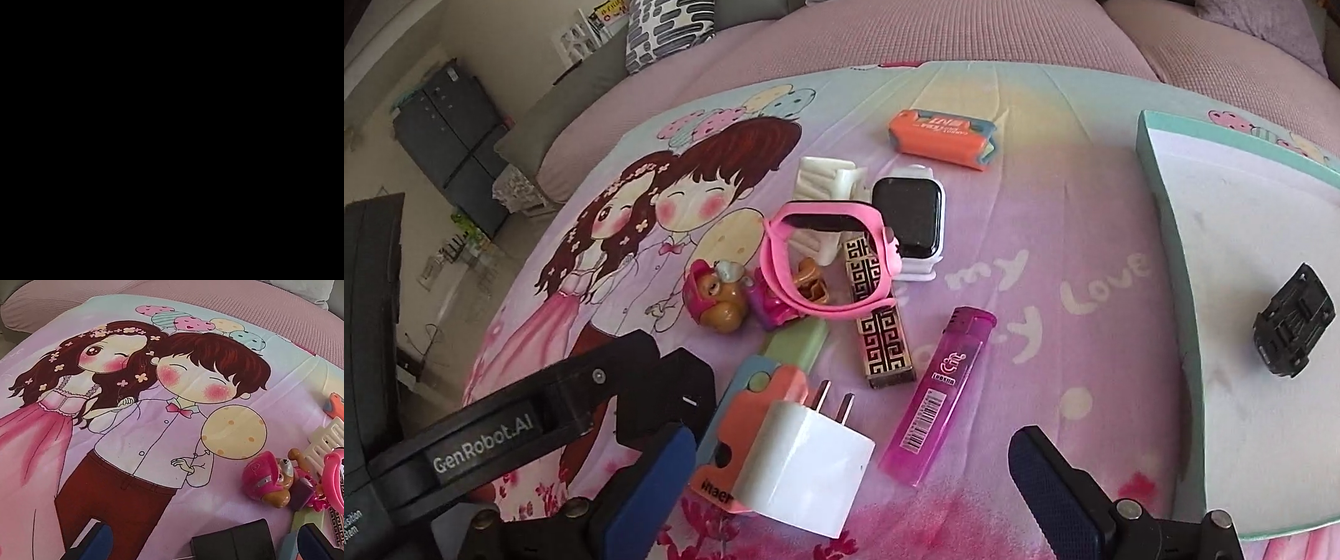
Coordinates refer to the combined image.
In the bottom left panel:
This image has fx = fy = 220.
In camera coordinates, the black charger at pixel column 235, row 555 has a depth of 10.7 centimeters.
Ranking point column 42, row 377 and point column 19, row 464 by depth, the farther comes out as point column 42, row 377.
In this image, point column 280, row 289 is behind point column 134, row 503 by roughly 43.6 centimeters.
The z-distance from the camera to point column 213, row 505 is 15.1 centimeters.
The distance from the camera to point column 120, row 284 is 55.8 centimeters.
In this image, the depth of point column 151, row 297 is roughly 42.6 centimeters.
The distance of the black charger at pixel column 235, row 555 from point column 19, row 464 is about 19.1 centimeters.
